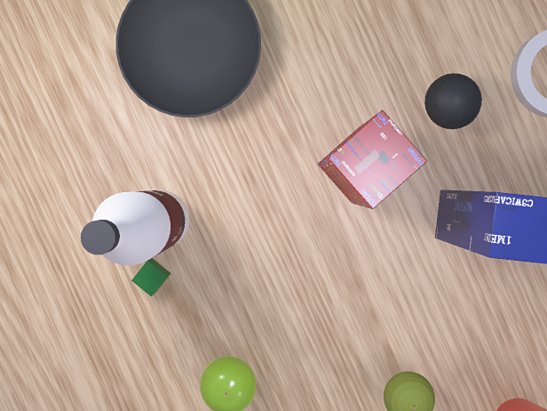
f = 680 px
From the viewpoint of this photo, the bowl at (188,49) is 87.8 centimeters away.
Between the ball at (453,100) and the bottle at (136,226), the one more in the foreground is the bottle.
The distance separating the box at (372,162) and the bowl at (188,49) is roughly 33.1 centimeters.
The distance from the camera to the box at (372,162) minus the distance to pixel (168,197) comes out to -13.5 centimeters.
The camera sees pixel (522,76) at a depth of 85.3 centimeters.
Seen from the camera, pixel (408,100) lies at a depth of 88.0 centimeters.
